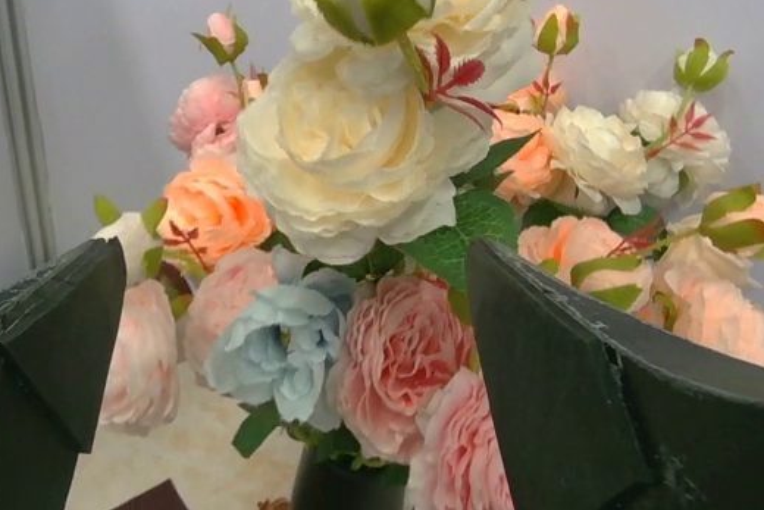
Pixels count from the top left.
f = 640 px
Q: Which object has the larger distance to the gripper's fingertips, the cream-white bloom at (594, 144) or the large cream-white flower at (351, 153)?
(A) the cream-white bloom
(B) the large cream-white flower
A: A
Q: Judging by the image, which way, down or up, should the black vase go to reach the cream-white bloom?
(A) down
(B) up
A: B
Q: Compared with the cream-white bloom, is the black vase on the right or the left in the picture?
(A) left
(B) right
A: A
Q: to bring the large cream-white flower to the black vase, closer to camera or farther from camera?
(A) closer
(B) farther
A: B
